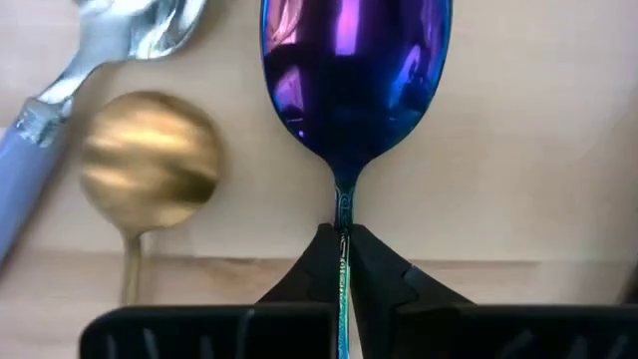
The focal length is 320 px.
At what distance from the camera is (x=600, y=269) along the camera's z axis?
11.9 centimetres

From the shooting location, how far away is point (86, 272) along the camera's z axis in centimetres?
12.3

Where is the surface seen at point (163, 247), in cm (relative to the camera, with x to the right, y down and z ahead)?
(-5.6, 2.4, 11.8)

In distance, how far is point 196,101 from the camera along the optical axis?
3.76 inches

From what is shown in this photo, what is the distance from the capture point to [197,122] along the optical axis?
9.6 centimetres

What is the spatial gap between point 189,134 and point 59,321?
10.7cm

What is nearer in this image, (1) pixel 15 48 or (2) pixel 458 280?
(1) pixel 15 48

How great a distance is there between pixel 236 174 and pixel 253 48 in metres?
0.039

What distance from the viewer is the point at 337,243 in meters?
0.090

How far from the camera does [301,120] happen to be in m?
0.087

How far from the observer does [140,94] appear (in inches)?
3.69

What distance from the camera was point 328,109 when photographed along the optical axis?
85 mm

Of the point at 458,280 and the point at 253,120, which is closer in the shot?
the point at 253,120

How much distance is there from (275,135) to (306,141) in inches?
0.58

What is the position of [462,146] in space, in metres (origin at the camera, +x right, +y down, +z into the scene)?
(0.045, -0.011, 0.101)

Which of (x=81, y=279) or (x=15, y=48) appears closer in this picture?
(x=15, y=48)
